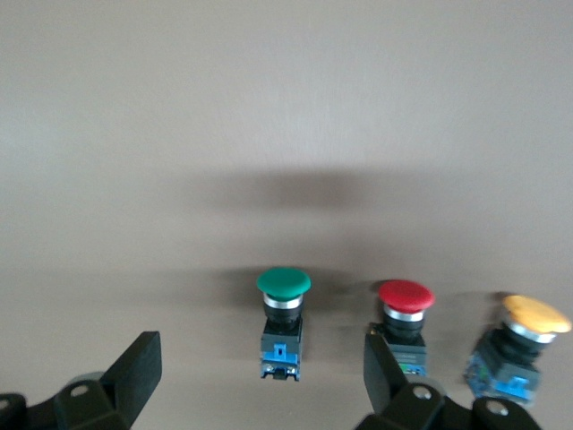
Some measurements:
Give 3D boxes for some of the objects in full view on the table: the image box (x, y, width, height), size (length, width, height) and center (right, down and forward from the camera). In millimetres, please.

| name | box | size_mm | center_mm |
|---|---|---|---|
| green push button | [257, 268, 55, 33] | [37, 13, 38] | [-1, 49, 258] |
| red push button | [379, 280, 56, 34] | [38, 15, 29] | [88, 59, 255] |

